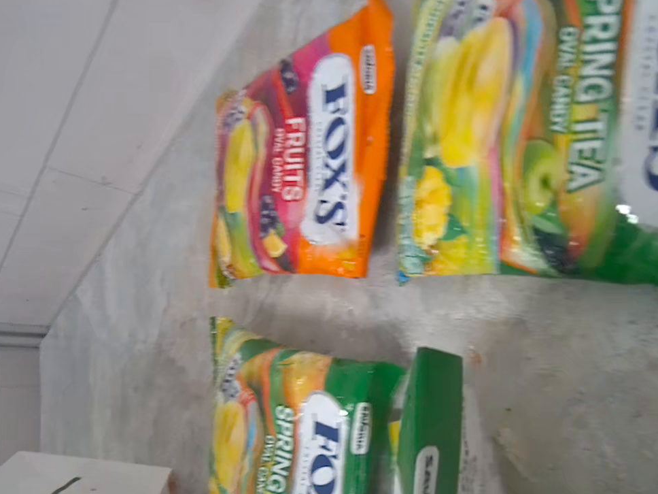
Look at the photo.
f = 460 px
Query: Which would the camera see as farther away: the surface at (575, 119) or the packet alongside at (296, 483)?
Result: the packet alongside at (296, 483)
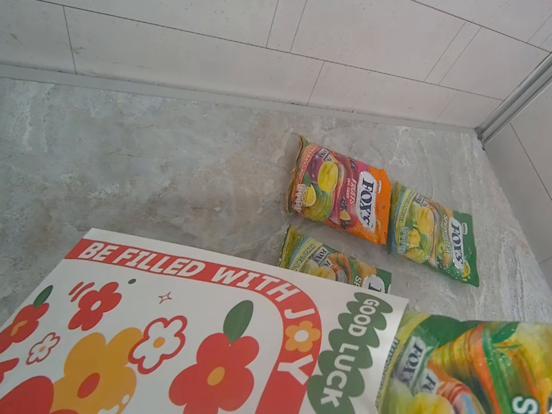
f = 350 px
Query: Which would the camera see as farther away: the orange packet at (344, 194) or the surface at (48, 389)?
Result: the orange packet at (344, 194)
